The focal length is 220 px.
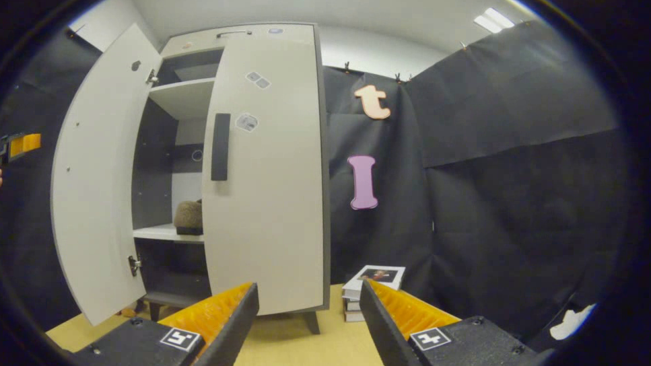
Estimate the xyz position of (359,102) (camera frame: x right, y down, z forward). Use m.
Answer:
(0.206, -0.529, 1.158)

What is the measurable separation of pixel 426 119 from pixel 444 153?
0.854 feet

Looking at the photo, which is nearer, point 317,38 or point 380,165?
point 317,38

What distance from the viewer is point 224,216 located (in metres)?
0.388

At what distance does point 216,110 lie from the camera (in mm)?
397

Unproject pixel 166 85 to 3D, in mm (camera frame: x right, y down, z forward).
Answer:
(-439, -336, 428)

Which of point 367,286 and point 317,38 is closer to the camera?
point 367,286

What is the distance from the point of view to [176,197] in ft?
2.101

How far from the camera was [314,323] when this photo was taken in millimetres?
474

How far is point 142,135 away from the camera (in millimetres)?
426

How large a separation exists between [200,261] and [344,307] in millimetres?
514

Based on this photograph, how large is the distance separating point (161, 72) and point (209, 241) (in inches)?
24.47

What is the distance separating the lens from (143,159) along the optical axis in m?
0.442

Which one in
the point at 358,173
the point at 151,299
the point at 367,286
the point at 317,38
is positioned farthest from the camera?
the point at 358,173

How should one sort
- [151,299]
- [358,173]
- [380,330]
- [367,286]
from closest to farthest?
[380,330], [367,286], [151,299], [358,173]

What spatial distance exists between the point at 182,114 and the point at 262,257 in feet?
2.094

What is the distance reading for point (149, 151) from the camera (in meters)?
0.478

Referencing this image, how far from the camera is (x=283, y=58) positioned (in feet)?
1.578

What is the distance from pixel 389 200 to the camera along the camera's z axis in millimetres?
1106

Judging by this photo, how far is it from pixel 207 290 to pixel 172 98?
0.649 meters

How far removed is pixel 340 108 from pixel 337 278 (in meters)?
1.035

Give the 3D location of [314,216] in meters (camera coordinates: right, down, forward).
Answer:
(-0.023, 0.083, 0.467)

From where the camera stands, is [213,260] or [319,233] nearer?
[213,260]
